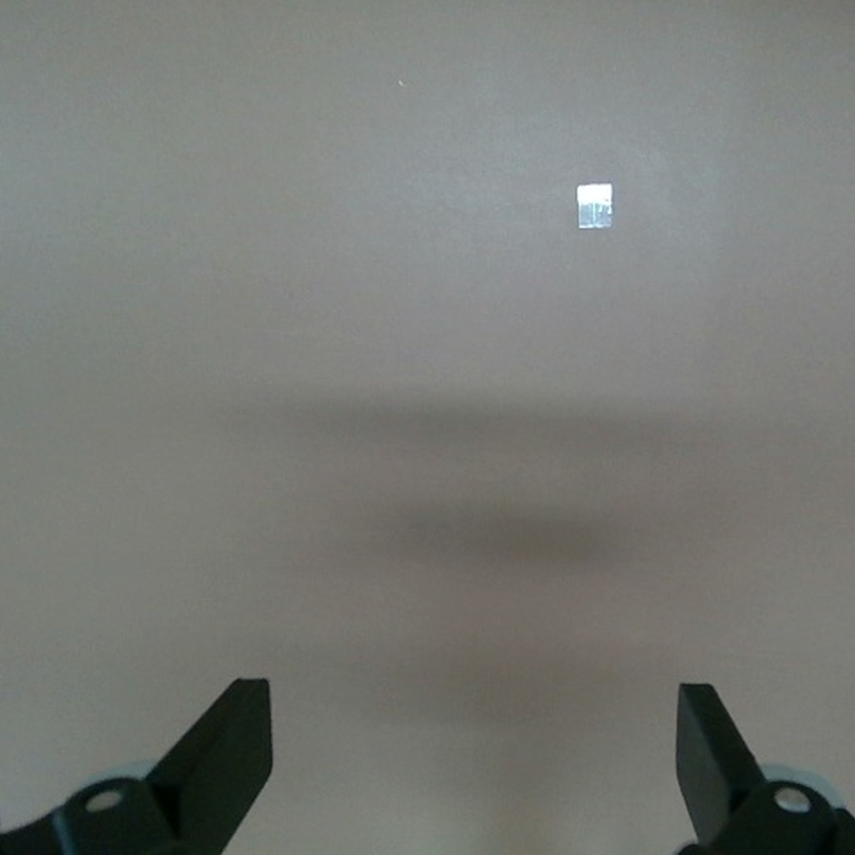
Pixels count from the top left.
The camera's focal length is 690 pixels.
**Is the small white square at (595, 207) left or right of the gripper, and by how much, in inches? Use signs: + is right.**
+2.6

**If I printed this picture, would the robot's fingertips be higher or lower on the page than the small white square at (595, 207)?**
lower

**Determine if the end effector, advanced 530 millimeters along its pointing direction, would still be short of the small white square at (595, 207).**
no

